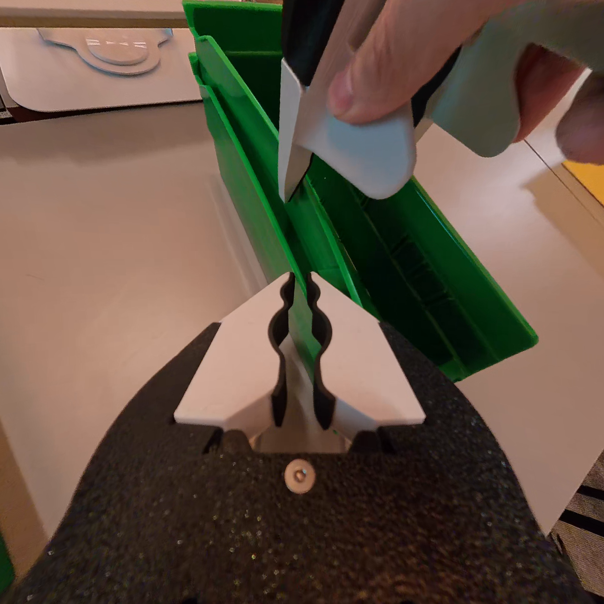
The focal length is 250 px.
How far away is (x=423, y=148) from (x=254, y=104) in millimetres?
338

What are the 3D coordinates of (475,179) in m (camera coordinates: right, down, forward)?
(0.265, -0.187, 0.386)

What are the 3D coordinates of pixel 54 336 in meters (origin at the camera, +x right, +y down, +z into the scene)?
(-0.191, 0.026, 0.195)

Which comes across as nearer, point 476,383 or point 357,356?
point 357,356

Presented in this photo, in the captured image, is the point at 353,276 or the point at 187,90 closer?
the point at 353,276

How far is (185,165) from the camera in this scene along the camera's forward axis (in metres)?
0.274

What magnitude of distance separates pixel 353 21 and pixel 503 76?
70mm

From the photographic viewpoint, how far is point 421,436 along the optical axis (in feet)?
0.200

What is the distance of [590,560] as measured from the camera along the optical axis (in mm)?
937

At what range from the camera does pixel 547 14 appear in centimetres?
7.3

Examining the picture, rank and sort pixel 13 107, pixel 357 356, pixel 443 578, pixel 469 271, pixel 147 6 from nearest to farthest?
1. pixel 443 578
2. pixel 357 356
3. pixel 469 271
4. pixel 147 6
5. pixel 13 107

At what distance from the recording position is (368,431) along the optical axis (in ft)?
0.203

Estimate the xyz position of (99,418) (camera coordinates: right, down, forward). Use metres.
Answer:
(-0.148, 0.085, 0.184)

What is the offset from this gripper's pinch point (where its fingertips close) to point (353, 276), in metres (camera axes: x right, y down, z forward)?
(0.049, -0.010, 0.090)

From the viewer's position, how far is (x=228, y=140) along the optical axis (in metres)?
0.172

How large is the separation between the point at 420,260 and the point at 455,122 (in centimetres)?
8.0

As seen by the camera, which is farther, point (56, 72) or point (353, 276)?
point (56, 72)

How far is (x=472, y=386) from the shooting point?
26.5 centimetres

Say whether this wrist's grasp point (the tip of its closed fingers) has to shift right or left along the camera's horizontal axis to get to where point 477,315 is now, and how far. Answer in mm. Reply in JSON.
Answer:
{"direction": "right", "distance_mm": 108}

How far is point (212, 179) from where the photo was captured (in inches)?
10.88

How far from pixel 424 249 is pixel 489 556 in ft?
0.528

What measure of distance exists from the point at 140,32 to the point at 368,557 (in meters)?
0.505

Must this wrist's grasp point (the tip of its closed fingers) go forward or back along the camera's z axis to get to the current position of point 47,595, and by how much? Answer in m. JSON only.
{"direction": "back", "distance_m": 0.114}

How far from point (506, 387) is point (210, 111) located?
38.6 centimetres

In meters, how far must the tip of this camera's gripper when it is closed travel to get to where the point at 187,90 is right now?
0.316

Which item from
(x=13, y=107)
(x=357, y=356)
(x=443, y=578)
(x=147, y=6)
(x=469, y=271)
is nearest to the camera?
(x=443, y=578)

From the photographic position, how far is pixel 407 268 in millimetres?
189
